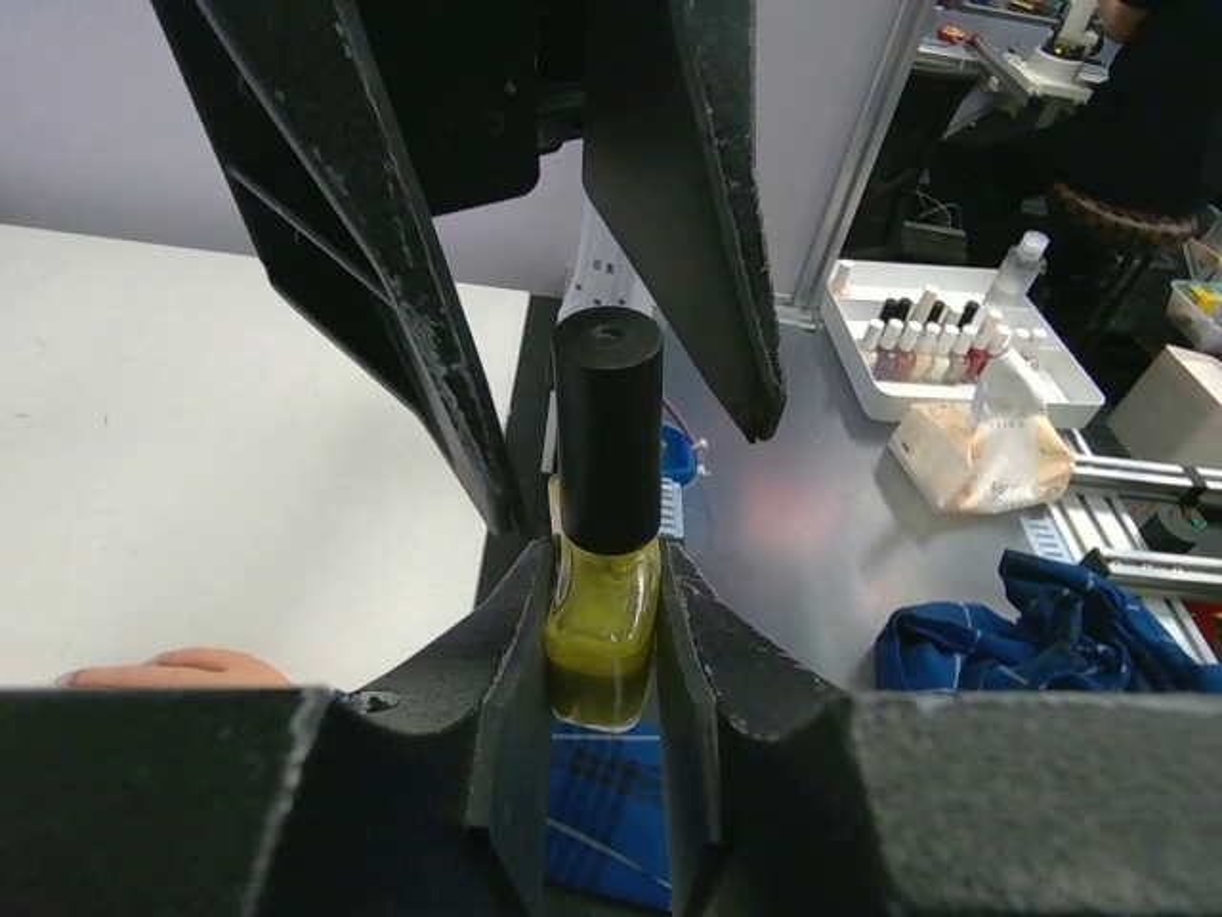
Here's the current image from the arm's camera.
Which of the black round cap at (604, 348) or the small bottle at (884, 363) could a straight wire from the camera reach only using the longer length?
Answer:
The small bottle.
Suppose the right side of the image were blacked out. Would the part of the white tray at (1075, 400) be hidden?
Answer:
Yes.
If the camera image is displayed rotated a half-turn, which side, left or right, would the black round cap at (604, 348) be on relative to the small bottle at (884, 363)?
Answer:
Right.
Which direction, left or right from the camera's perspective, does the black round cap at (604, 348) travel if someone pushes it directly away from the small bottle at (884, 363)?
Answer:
Left.
